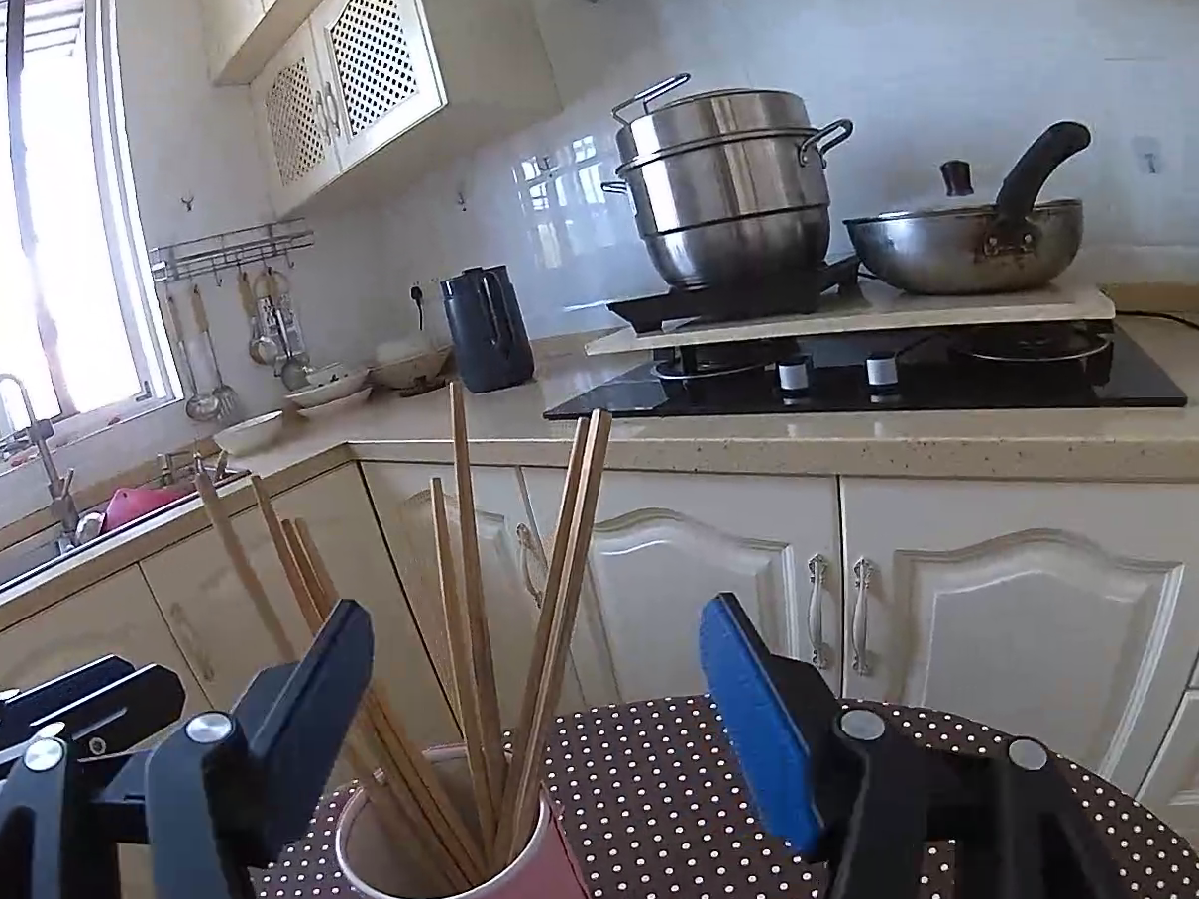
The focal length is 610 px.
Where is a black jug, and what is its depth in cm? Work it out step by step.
Position in the image: (481, 300)
Edges: (452, 337), (522, 318)
Apparent size = √((522 - 452)² + (337 - 318)²) = 73 px
True size ≈ 14.0 cm
Distance from the camera = focal length × true size / apparent size = 610 × 14.0 / 73 = 117.0 cm
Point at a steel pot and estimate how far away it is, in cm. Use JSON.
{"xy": [1004, 247], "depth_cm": 44.9}
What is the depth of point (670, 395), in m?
0.764
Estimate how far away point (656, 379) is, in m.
0.861
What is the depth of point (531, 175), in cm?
131.7
